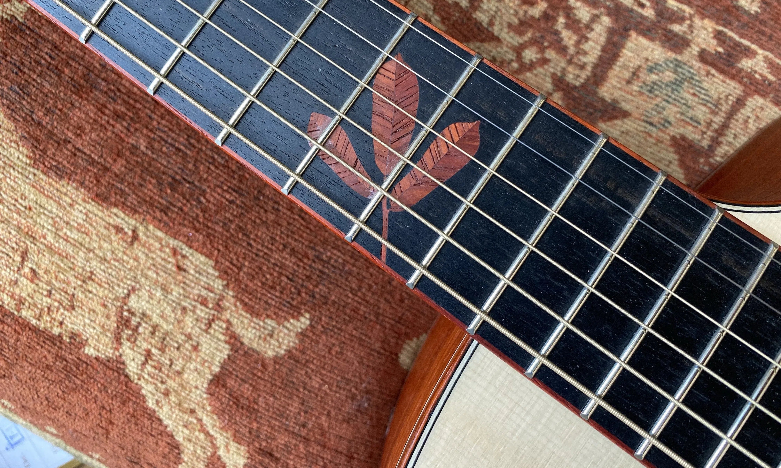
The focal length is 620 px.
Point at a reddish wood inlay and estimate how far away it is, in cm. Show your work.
Pixel: (394, 115)
Edges: (387, 174), (400, 54)
Apparent span = sqrt((400 - 387)^2 + (174 - 54)^2) = 121 px
True span: about 2.8 cm
Depth = focal length * true span / apparent span = 620 * 2.8 / 121 = 14.3 cm
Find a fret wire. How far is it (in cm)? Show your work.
Pixel: (655, 313)
Edges: (585, 417), (722, 210)
Apparent span = sqrt((722 - 585)^2 + (417 - 210)^2) = 248 px
True span: about 5.6 cm
Depth = focal length * true span / apparent span = 620 * 5.6 / 248 = 14.0 cm
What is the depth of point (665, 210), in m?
0.141
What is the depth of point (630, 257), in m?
0.141
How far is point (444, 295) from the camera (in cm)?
14.1
